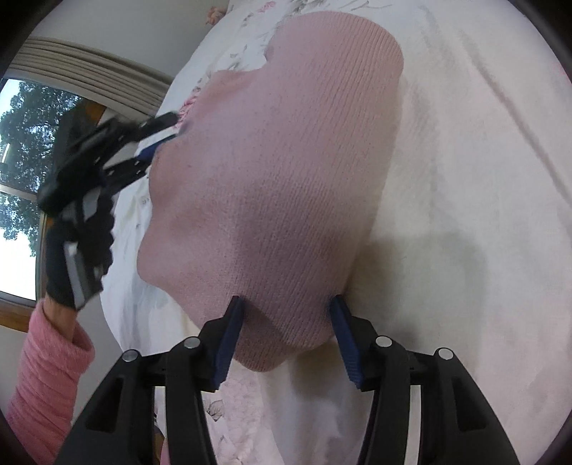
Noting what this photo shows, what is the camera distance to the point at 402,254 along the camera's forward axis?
4.91 inches

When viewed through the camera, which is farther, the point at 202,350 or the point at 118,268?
the point at 118,268

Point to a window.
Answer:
(21,161)

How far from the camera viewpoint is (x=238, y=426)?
14.9cm

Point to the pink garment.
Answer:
(286,161)

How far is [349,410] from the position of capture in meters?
0.110

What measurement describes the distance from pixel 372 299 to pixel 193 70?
768 mm

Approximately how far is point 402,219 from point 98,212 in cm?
26.7

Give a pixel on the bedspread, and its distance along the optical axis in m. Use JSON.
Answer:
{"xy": [464, 214], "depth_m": 0.103}

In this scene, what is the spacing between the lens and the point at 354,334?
7.9 cm

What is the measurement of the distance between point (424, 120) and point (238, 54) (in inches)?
17.71

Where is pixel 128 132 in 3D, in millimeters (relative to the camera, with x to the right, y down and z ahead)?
(-157, -108, 159)

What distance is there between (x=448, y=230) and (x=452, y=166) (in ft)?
0.149

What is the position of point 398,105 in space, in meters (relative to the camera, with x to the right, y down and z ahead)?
(0.094, -0.113, 0.140)

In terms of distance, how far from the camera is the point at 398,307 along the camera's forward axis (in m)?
0.118

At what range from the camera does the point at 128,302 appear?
374 mm

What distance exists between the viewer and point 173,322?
0.241 meters

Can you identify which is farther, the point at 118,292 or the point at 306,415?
the point at 118,292

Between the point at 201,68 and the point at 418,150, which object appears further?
the point at 201,68

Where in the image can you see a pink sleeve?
(43, 386)

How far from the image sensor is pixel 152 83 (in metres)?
0.807
